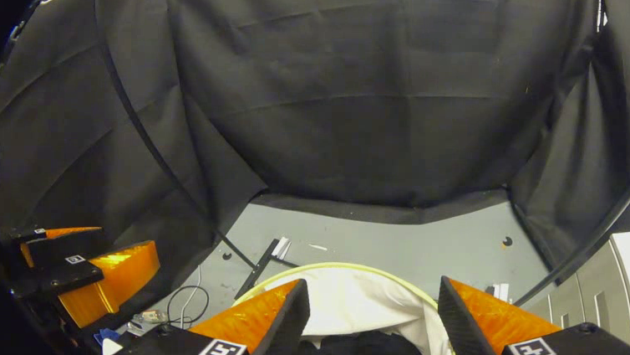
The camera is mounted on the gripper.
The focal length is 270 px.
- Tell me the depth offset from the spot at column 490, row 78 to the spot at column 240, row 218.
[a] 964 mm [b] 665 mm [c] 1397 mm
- [b]
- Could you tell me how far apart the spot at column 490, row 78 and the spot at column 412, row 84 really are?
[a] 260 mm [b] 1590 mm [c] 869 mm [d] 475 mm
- [a]
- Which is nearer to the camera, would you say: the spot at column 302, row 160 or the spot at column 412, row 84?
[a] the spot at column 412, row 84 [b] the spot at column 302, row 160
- [a]
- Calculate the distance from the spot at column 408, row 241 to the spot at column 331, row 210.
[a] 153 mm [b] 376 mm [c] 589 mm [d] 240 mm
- [b]
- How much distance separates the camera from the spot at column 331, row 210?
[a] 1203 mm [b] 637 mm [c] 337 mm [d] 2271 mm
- [a]
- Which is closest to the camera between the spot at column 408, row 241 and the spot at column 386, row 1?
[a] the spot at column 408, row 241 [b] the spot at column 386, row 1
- [b]
